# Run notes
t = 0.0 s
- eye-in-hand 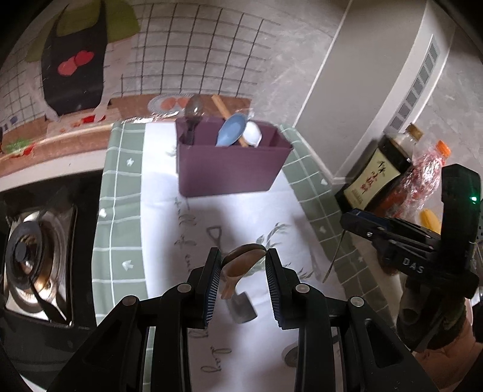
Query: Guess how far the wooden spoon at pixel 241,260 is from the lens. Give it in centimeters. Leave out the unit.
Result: 12.3
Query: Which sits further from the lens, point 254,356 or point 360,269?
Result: point 360,269
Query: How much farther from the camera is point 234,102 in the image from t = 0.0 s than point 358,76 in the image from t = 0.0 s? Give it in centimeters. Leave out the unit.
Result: 11.5
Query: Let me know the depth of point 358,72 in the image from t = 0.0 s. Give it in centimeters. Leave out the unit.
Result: 24.7
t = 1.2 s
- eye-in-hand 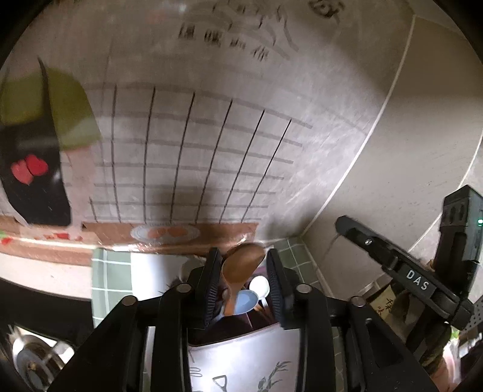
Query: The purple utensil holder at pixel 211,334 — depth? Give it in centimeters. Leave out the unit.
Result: 18.0
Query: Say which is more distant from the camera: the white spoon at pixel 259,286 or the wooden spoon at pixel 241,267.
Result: white spoon
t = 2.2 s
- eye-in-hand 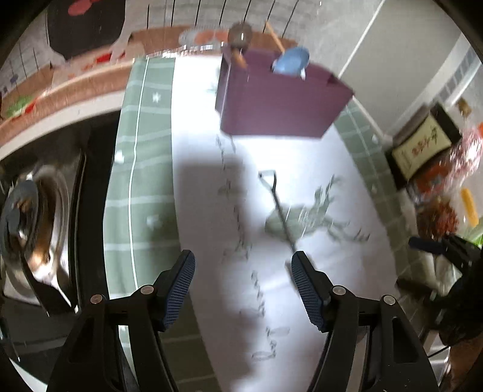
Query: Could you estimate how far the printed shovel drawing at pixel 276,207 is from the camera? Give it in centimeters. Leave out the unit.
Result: 21.0
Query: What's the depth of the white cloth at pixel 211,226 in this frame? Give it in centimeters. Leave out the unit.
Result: 18.4
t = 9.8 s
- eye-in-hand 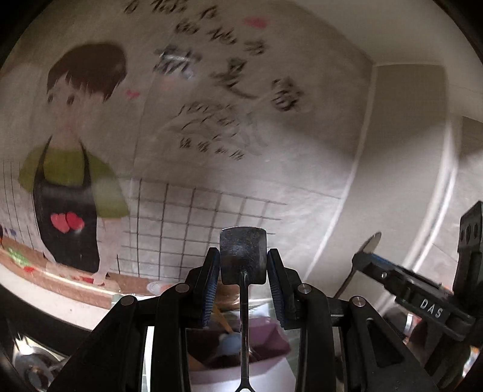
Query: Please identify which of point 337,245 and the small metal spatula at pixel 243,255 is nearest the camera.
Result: small metal spatula at pixel 243,255
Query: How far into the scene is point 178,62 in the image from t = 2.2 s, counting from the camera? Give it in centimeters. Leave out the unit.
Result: 23.3
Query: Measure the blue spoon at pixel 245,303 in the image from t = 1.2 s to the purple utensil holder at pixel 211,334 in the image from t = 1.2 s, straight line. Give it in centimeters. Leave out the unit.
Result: 6.2
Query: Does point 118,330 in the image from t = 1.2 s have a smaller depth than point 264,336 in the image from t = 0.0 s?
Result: Yes
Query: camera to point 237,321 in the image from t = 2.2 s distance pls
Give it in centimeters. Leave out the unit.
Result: 14.8
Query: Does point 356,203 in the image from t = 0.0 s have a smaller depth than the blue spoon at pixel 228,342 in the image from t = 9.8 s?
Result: No
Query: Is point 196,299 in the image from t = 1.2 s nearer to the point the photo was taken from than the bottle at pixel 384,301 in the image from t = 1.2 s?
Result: Yes
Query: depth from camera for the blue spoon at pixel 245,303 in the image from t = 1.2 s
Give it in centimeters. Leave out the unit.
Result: 21.6
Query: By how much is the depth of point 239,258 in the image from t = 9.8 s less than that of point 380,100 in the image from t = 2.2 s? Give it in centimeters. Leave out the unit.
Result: 14.2
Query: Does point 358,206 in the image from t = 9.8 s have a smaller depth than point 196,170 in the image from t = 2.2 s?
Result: No
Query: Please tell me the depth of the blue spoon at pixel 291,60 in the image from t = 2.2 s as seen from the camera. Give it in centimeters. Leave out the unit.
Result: 18.0
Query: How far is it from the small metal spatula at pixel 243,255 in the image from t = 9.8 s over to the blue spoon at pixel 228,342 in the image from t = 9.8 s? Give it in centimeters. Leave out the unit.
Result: 22.6
